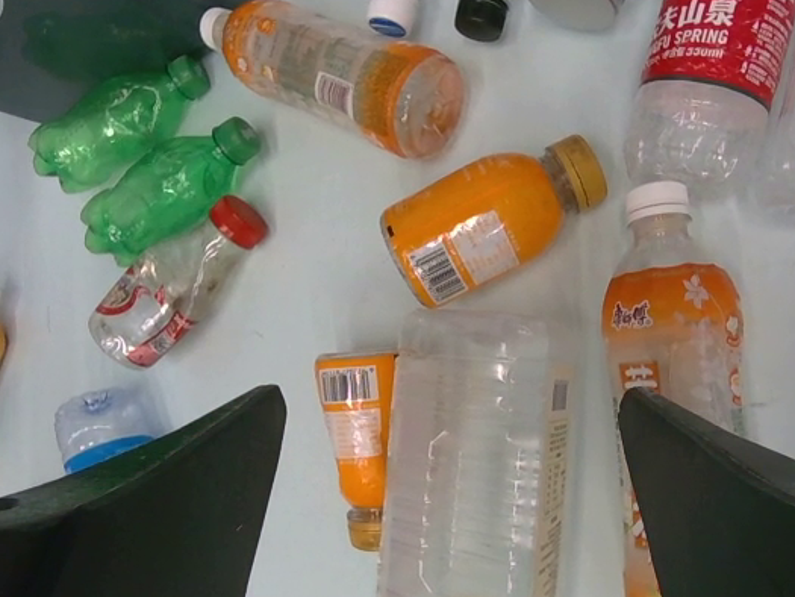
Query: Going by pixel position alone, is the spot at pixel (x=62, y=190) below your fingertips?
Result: No
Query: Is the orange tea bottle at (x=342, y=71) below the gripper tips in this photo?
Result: No
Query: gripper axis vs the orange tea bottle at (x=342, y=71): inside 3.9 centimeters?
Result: No
